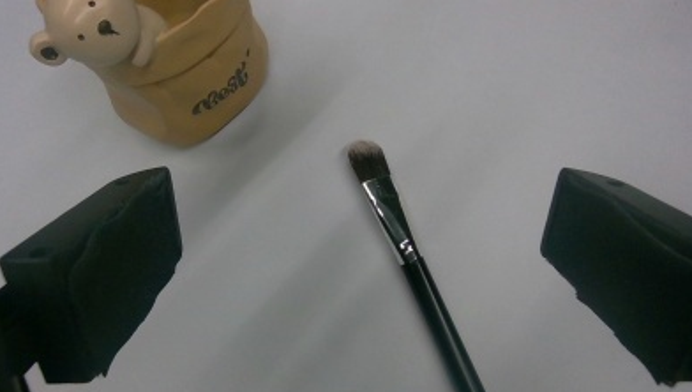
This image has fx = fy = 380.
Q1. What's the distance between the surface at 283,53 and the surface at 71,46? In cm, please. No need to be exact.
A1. It comes to 12 centimetres.

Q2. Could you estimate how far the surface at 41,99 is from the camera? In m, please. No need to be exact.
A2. Roughly 0.21 metres from the viewpoint.

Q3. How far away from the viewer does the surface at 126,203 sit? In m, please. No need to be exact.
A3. It's roughly 0.07 metres from the lens.

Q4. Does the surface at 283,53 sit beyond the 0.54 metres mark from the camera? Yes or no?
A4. no

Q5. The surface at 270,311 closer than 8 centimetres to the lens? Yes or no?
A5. no

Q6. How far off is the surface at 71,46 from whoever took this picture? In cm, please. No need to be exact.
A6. The camera is 12 centimetres from the surface at 71,46.

